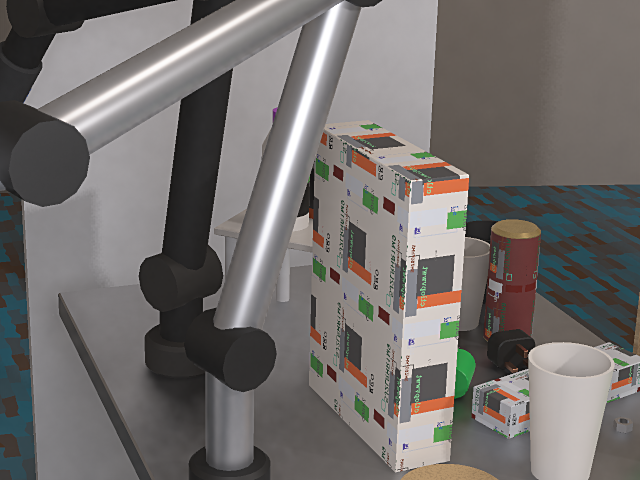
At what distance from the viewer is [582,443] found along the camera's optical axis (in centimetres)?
115.6

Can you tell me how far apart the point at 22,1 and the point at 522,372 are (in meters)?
0.65

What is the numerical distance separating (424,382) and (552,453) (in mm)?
127

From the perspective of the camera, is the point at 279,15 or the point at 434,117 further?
the point at 434,117

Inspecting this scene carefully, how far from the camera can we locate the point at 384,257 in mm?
1156

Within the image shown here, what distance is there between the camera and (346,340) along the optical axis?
4.105 feet

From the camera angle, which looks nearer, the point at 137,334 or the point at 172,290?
the point at 172,290

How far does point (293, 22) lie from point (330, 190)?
0.940ft

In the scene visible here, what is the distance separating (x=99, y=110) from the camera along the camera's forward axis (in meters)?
0.83

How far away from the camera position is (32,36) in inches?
56.00

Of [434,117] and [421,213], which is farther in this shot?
[434,117]

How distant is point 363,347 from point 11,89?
20.94 inches

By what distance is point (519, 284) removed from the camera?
4.652 feet

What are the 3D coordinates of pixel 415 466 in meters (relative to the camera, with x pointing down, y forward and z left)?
(0.204, 1.196, -0.086)

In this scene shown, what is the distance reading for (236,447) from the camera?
110.9 centimetres

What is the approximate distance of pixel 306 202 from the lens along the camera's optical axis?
4.592 ft

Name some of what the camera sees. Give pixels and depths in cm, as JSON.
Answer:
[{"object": "box", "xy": [387, 290], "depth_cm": 115.9}, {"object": "nut", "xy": [623, 424], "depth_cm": 127.0}]

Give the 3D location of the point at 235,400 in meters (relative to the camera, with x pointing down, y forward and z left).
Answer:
(0.132, 1.094, 0.070)
